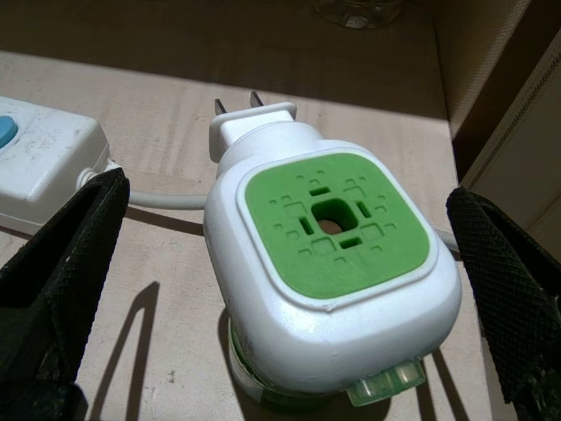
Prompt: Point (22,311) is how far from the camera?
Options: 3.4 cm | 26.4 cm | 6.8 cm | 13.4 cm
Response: 6.8 cm

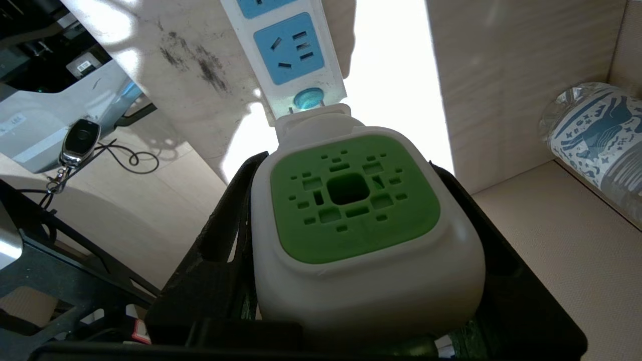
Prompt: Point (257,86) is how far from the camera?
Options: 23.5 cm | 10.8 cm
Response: 23.5 cm

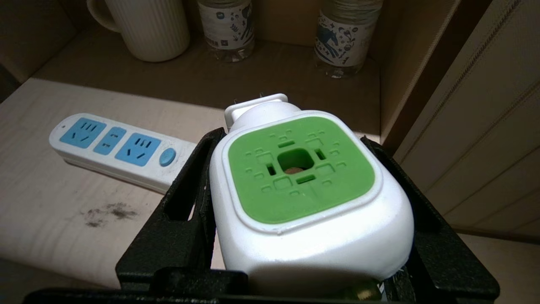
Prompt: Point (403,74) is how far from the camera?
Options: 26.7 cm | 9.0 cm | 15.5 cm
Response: 26.7 cm

